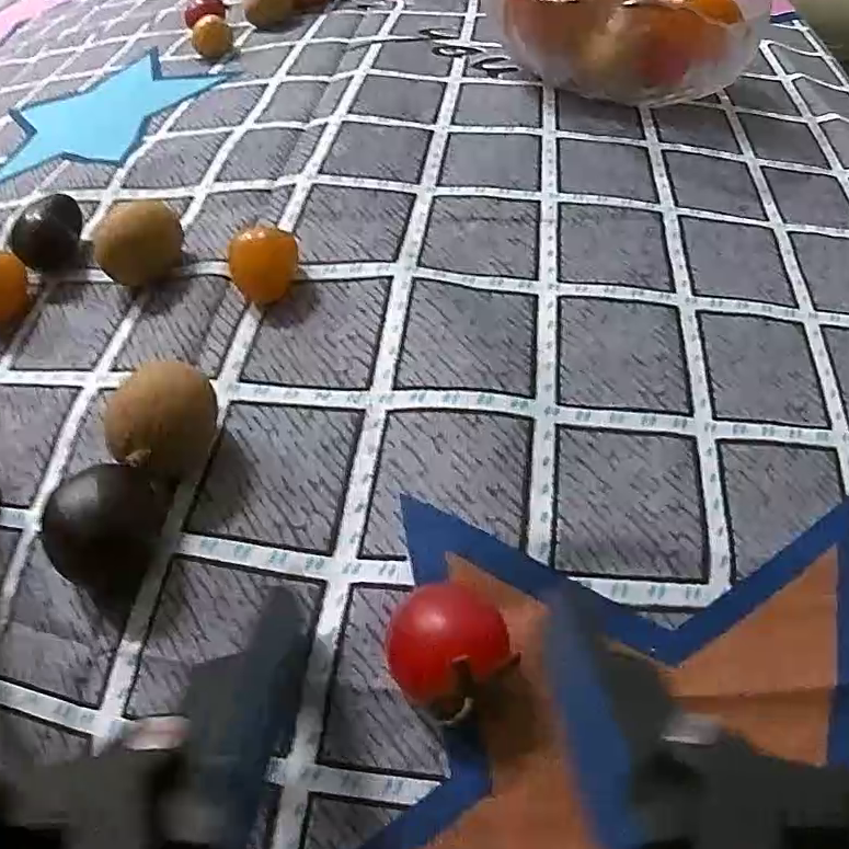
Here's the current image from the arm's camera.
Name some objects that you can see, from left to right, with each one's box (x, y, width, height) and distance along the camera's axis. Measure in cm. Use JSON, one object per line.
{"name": "dark purple round fruit", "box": [8, 193, 75, 79], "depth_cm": 18.5}
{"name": "dark purple round fruit", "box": [41, 463, 129, 130], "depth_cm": 12.2}
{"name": "brown kiwi fruit", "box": [91, 199, 92, 88], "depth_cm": 17.5}
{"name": "brown kiwi fruit", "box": [103, 359, 115, 120], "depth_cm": 13.5}
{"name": "small orange fruit", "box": [227, 225, 72, 81], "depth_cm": 17.2}
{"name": "red cherry tomato", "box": [387, 582, 126, 123], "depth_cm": 10.9}

